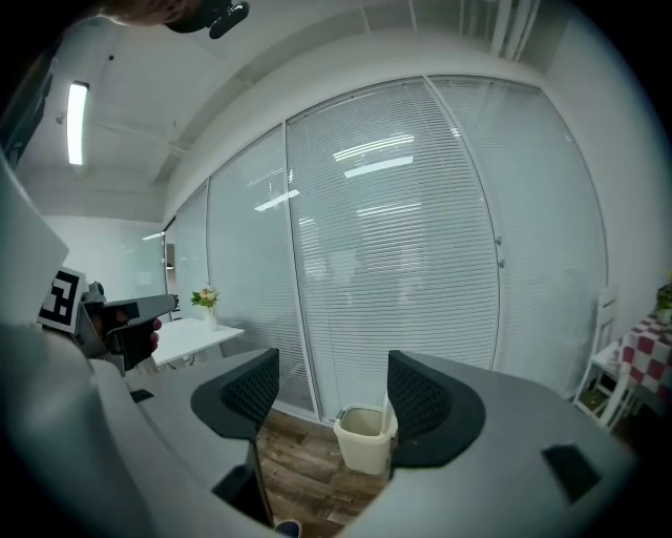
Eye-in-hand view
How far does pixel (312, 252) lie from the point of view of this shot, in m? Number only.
0.872
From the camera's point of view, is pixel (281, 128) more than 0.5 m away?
yes
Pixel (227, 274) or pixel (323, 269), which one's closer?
pixel (323, 269)
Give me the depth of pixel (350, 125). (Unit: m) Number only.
0.758
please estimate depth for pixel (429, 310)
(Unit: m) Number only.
0.659
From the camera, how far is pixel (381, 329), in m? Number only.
0.748
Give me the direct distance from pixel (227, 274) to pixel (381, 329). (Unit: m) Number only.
1.214
